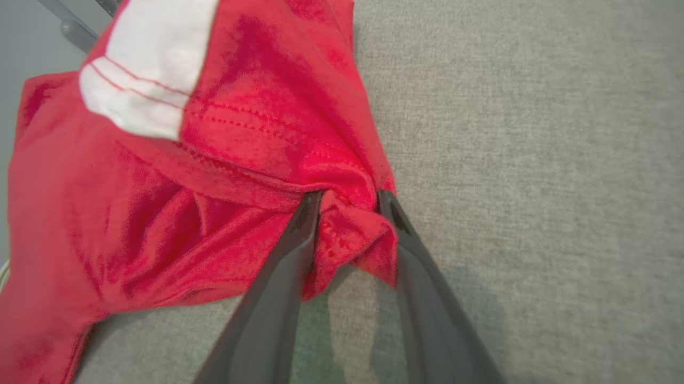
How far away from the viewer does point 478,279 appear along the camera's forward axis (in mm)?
76

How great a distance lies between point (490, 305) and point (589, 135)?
0.064m

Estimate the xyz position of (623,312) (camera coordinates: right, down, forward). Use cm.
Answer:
(7.4, 3.2, 6.4)

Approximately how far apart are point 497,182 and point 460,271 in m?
0.031

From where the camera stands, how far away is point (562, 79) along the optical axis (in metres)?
0.090

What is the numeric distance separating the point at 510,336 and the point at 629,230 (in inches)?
1.80

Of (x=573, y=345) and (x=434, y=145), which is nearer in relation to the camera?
(x=573, y=345)

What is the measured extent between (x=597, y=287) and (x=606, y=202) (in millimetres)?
25

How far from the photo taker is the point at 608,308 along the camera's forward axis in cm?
6.6

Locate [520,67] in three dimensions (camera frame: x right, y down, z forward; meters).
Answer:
(0.068, -0.048, 0.096)

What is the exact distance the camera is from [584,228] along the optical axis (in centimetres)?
7.3

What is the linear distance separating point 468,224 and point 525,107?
48 mm

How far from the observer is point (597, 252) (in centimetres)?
7.0

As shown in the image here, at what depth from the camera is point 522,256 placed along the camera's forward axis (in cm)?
7.5

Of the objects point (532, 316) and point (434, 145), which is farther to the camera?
point (434, 145)

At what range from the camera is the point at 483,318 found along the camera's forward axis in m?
0.072

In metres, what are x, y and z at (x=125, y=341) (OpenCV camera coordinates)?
(-0.085, 0.059, 0.100)

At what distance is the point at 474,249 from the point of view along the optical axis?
7.9 centimetres

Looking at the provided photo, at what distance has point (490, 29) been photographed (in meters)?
0.106

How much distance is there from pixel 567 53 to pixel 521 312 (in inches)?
3.81

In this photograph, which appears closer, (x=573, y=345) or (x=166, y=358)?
(x=573, y=345)
